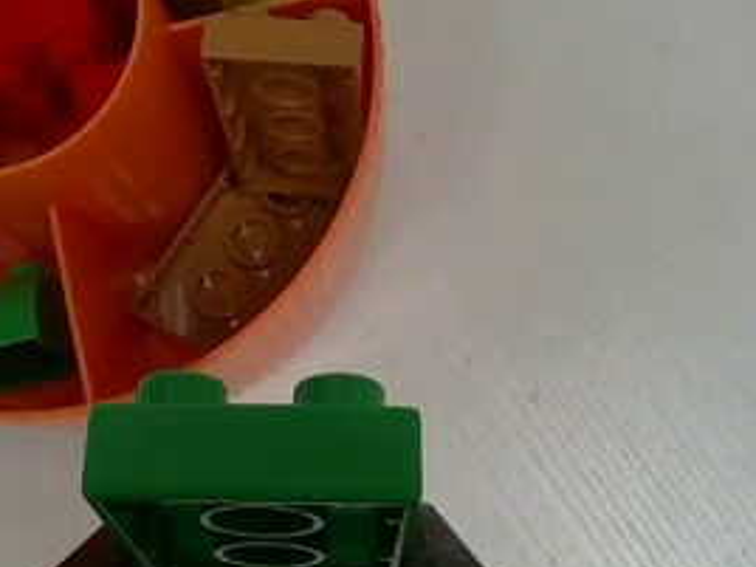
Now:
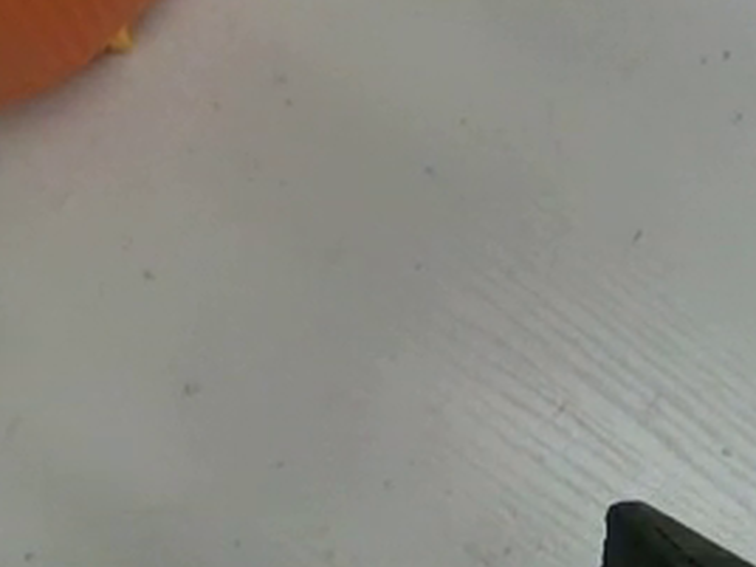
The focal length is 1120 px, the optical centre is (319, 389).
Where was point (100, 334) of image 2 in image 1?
out of view
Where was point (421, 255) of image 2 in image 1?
out of view
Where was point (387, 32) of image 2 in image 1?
[509, 443]
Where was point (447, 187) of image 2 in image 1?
out of view
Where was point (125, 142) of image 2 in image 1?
hidden
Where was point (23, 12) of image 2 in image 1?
hidden
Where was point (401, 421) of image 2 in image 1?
out of view
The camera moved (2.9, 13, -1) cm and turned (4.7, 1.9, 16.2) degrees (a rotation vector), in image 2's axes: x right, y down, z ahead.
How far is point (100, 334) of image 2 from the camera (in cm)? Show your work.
In image 1: out of view, so can't triangulate
Estimated depth ~ 31.5 cm
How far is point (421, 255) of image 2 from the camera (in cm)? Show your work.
In image 1: out of view, so can't triangulate
Estimated depth ~ 31.1 cm
